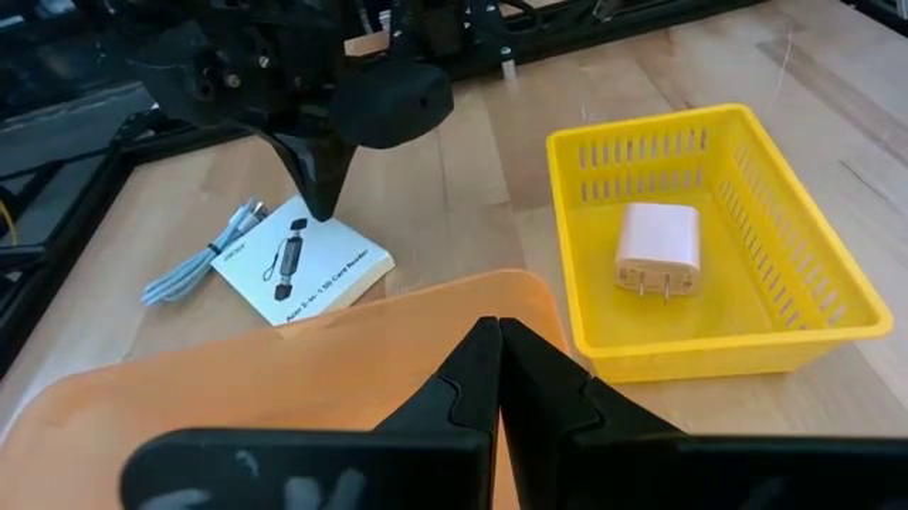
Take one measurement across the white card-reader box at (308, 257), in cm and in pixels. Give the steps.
True size ≈ 8.2 cm
Opposite edges: (256, 309), (343, 223)
Size in pixels = √((343 − 256)² + (309 − 223)²) = 122 px
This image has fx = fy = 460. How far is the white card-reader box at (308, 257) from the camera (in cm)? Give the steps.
Depth = focal length × true size / size in pixels = 460 × 8.2 / 122 = 30.9 cm
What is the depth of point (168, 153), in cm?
49.3
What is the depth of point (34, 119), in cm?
300.9
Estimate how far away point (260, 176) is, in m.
0.428
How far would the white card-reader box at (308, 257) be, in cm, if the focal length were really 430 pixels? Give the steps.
Depth = focal length × true size / size in pixels = 430 × 8.2 / 122 = 28.9 cm
